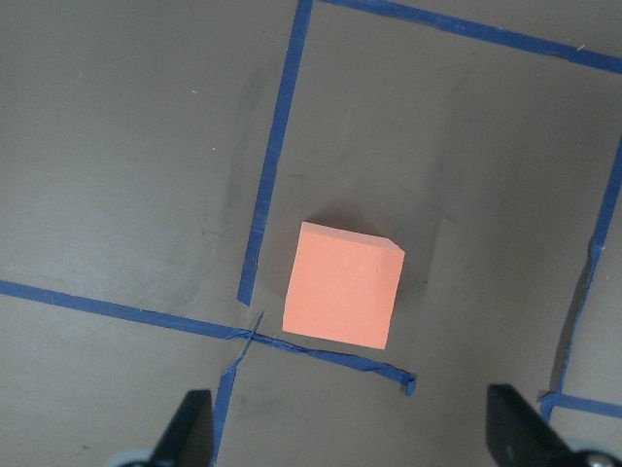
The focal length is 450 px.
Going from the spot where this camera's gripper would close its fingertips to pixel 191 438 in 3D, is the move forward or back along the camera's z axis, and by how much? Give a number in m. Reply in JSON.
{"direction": "back", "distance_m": 0.038}

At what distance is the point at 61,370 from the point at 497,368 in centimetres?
31.7

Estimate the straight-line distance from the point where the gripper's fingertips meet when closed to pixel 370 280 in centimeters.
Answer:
10.6

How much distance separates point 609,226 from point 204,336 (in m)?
0.30

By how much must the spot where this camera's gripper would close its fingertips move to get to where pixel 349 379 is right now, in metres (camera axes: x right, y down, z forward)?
(0.015, 0.048, 0.171)

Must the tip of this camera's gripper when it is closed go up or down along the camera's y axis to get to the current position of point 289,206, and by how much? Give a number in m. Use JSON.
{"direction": "up", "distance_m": 0.077}

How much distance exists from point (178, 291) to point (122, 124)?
0.393 feet

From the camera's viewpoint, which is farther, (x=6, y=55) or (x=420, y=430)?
(x=420, y=430)

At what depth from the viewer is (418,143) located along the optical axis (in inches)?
12.11

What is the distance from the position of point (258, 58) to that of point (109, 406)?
26.8 centimetres

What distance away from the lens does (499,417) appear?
13.5 cm

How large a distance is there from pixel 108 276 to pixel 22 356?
0.287 ft

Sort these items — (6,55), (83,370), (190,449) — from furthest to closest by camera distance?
(83,370) → (6,55) → (190,449)

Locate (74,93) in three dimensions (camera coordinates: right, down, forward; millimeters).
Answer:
(-158, -94, 298)

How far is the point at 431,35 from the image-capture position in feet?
0.98

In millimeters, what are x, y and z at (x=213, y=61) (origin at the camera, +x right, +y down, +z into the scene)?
(-65, -114, 297)

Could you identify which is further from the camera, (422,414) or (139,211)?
(422,414)

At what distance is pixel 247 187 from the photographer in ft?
1.02

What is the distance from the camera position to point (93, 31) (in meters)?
0.29

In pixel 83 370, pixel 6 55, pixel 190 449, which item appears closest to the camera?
pixel 190 449

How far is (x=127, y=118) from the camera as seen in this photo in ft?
0.99

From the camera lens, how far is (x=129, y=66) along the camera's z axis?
29.7cm

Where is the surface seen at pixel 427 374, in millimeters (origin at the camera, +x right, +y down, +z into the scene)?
(84, 102, 331)

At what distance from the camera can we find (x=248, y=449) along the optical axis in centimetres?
33.7

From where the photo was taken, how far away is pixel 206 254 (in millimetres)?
316

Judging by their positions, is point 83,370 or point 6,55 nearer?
point 6,55

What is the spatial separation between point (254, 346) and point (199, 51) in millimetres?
206
